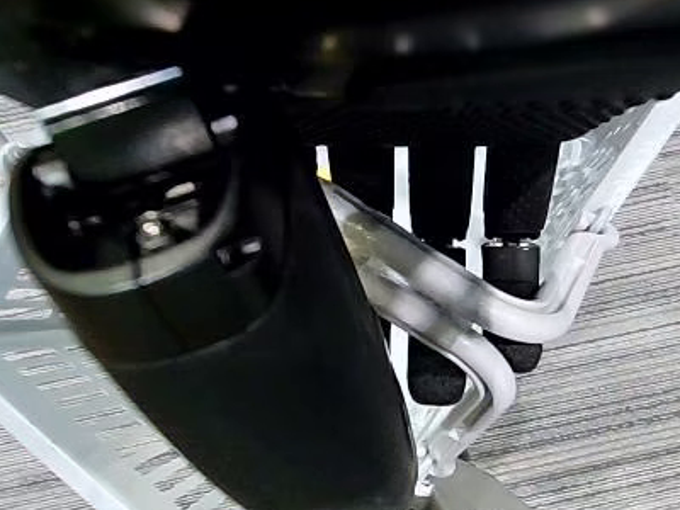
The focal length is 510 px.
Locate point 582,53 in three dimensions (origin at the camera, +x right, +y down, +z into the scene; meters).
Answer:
(0.027, -0.023, 0.058)

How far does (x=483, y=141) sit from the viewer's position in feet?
0.273

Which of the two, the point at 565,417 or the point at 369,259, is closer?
the point at 369,259

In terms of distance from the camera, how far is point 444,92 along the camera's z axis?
0.062 meters

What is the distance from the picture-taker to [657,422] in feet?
1.707

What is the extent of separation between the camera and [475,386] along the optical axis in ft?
0.403

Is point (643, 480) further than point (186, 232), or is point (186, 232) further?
point (643, 480)

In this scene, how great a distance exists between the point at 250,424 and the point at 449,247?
6.6 centimetres

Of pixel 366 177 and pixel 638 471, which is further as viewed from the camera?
pixel 638 471

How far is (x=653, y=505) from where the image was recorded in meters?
0.498

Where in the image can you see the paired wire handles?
(442,301)

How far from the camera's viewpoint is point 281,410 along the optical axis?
6.9 centimetres

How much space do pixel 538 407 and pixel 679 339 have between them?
0.605 feet

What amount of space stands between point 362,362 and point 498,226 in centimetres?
5.3

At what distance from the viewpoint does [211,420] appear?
6.9 centimetres

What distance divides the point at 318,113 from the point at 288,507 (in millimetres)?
60

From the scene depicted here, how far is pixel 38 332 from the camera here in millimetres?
336

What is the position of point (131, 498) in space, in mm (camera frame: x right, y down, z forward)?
(-109, 128, 274)
